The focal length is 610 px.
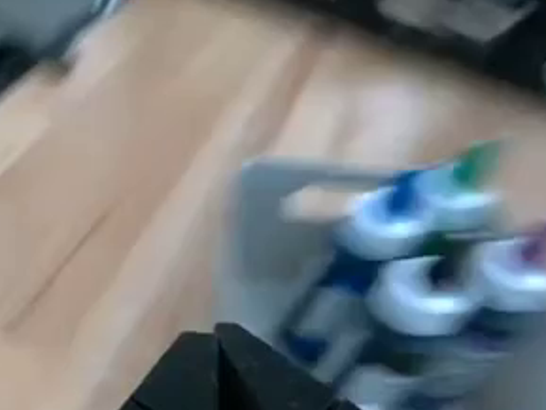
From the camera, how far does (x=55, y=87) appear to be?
0.435 m

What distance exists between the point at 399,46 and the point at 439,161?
0.191 metres

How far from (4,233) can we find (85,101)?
0.148 meters

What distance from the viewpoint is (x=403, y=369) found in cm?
25.8

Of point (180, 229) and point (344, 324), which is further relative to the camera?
point (180, 229)

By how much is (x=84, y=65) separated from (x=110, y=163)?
0.123 m

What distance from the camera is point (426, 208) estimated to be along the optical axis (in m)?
0.263

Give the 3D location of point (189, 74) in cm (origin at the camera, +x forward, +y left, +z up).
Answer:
(50.4, 6.9, 10.6)

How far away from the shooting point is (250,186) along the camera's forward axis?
11.98 inches

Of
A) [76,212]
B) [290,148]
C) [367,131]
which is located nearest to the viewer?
[76,212]

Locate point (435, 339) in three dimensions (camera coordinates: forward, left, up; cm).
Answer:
(24.8, -6.1, -5.2)

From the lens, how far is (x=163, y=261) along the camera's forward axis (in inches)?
13.38

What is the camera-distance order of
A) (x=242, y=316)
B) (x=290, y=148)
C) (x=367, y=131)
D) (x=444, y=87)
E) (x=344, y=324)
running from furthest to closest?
(x=444, y=87) > (x=367, y=131) > (x=290, y=148) > (x=242, y=316) > (x=344, y=324)

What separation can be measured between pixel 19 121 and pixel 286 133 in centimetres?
19.6

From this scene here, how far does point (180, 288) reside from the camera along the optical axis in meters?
0.329

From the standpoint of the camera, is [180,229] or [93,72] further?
[93,72]

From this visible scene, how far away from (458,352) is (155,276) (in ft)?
0.508

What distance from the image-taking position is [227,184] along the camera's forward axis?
1.344ft

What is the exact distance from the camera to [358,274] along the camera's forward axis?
0.263 m

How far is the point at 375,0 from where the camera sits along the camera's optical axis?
0.628m

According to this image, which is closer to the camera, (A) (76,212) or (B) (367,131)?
(A) (76,212)

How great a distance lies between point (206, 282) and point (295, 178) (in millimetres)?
78

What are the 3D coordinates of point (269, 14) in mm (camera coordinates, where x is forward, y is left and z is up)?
(638, 7, 191)
